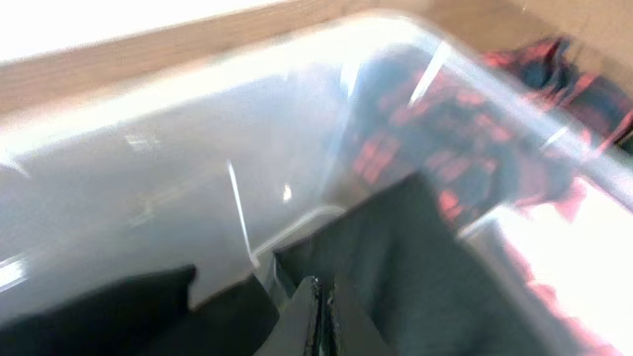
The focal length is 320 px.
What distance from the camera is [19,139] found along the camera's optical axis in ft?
0.73

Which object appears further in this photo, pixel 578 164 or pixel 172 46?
pixel 172 46

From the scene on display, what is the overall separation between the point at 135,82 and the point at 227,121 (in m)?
0.09

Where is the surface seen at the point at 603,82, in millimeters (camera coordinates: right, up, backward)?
(317, 107, -354)

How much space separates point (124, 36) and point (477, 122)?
0.33 metres

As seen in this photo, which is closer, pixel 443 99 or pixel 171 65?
pixel 443 99

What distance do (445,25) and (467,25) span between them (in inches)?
1.64

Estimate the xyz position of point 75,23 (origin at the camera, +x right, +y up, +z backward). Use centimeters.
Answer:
(-21.4, 13.7, -28.0)

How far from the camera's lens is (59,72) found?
26.4 centimetres

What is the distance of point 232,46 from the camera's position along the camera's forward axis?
33.1 centimetres

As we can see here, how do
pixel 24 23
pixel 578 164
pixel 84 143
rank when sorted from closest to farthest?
pixel 578 164, pixel 84 143, pixel 24 23

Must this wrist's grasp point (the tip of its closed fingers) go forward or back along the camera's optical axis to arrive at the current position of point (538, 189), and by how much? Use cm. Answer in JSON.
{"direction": "forward", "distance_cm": 3.6}

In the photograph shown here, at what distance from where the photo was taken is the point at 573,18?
20.57 inches

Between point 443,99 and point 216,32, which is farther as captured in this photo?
point 216,32

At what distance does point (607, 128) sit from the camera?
1.002 feet

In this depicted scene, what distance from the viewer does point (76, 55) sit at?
279 millimetres

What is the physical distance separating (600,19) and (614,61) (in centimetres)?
7.0

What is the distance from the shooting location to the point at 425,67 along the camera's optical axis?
0.14m

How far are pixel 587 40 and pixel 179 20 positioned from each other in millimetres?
619

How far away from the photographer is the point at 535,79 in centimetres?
33.8

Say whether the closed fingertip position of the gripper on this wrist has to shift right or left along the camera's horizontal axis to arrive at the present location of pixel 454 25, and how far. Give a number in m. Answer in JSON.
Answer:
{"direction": "right", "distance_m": 0.198}

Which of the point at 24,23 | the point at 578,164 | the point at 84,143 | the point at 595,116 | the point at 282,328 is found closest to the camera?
the point at 282,328

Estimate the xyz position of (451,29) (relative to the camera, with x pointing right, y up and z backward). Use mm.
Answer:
(188, 213, -453)

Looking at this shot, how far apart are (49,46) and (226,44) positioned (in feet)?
0.50

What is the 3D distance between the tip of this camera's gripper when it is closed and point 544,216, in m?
0.10

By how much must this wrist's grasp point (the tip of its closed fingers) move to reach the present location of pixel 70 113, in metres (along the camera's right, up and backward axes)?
(-0.189, 0.084, -0.147)

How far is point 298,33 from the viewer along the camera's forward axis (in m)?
0.37
